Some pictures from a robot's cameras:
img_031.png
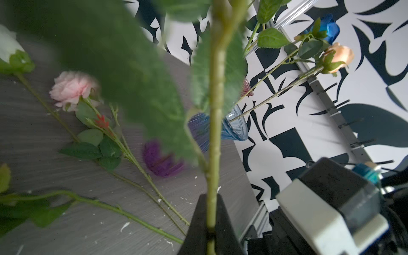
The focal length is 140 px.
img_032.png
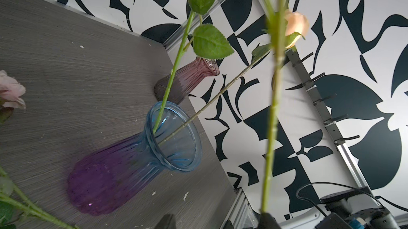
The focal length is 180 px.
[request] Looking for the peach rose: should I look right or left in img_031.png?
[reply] left
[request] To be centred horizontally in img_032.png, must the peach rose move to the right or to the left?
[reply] left
